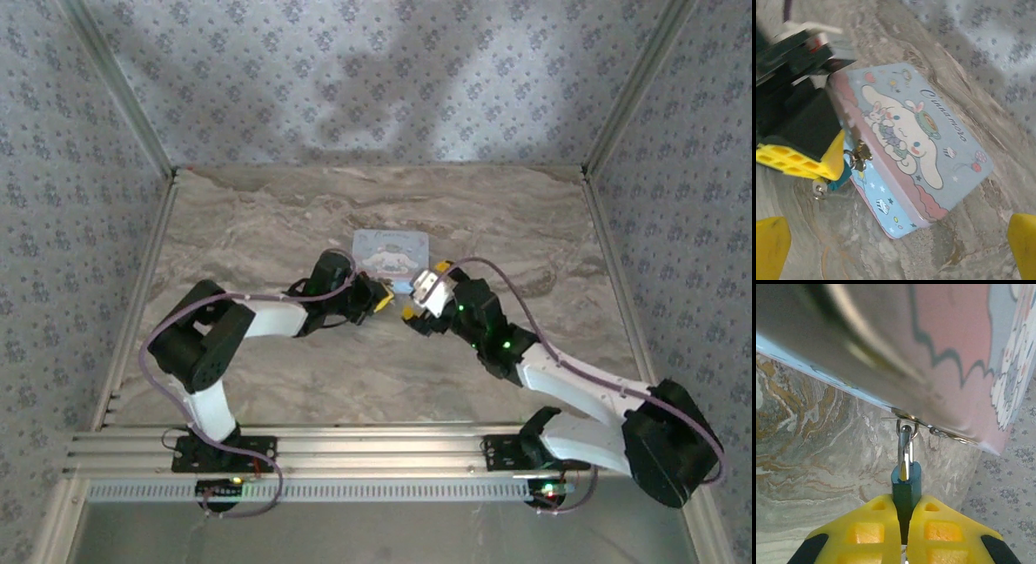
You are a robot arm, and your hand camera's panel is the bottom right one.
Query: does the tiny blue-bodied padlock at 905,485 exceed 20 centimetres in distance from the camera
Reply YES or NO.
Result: NO.
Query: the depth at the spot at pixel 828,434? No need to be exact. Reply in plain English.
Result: It's roughly 12 centimetres from the lens.
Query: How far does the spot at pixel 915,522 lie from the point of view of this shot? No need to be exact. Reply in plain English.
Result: Around 7 centimetres.
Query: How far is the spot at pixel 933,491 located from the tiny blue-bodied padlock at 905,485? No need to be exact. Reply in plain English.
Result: roughly 25 centimetres
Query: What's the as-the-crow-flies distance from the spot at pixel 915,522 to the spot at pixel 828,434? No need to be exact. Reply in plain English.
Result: ~7 centimetres
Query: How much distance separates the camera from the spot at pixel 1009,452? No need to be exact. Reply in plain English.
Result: 61 centimetres from the camera.
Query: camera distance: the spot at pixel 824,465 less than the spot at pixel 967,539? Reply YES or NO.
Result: NO.
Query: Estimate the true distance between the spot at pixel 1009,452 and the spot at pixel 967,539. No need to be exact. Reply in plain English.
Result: approx 62 centimetres
